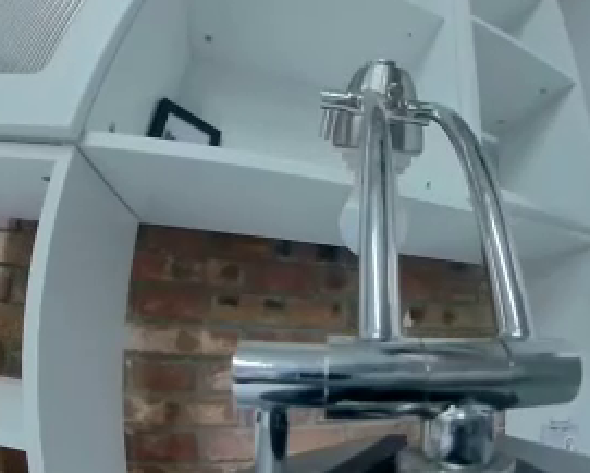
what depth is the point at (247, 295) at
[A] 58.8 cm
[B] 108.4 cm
A
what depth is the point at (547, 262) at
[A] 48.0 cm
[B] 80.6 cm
A
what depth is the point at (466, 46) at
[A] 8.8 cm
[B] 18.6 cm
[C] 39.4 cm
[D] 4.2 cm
C
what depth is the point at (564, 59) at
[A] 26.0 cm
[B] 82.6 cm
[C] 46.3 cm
C
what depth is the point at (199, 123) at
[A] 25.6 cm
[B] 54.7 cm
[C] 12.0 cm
B
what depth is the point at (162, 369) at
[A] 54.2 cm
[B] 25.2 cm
A
